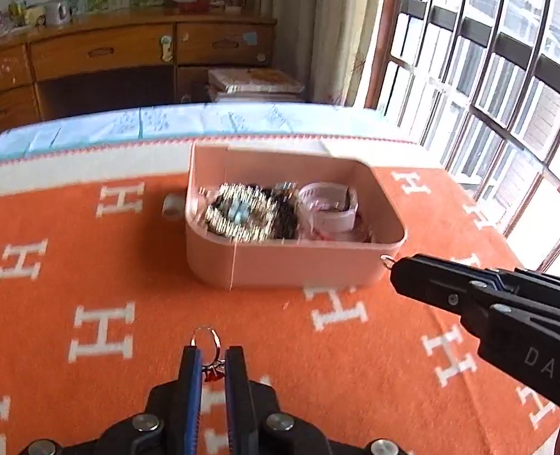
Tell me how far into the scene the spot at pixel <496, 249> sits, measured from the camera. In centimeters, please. 36.2 cm
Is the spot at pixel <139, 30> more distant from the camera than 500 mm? yep
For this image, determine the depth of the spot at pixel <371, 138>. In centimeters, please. 50.5 cm
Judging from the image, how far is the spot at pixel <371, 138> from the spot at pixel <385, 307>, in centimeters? 31.7 cm
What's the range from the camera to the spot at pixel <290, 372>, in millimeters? 210 mm
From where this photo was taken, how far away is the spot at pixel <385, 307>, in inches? 10.5 in
